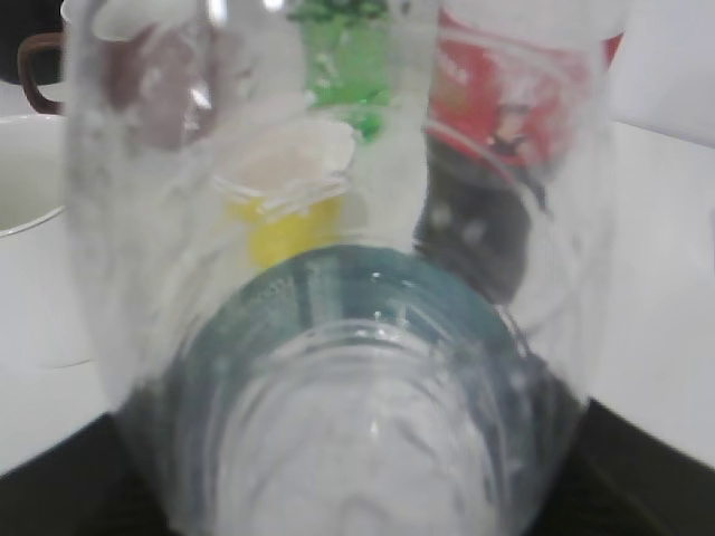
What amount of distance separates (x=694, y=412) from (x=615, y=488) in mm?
212

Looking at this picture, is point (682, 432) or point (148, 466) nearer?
point (148, 466)

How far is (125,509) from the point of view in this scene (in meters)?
0.06

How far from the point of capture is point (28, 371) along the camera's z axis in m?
0.26

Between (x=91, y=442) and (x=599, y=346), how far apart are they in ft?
0.77

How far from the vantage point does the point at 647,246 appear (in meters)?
0.30

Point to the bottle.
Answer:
[358,335]

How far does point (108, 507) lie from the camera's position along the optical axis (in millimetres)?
60

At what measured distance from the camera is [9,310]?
227 mm

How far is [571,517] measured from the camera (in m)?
0.06

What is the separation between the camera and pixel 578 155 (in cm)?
34.8

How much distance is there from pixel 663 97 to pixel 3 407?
41.3 cm

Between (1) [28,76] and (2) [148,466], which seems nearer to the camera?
(2) [148,466]

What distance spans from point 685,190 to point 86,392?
1.112ft

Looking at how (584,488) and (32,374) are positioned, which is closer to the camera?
(584,488)

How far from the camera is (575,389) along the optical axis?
0.24 metres

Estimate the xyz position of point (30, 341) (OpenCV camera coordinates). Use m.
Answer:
(-0.144, 0.041, 0.243)

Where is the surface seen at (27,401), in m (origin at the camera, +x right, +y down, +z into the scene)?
(-0.148, 0.068, 0.246)
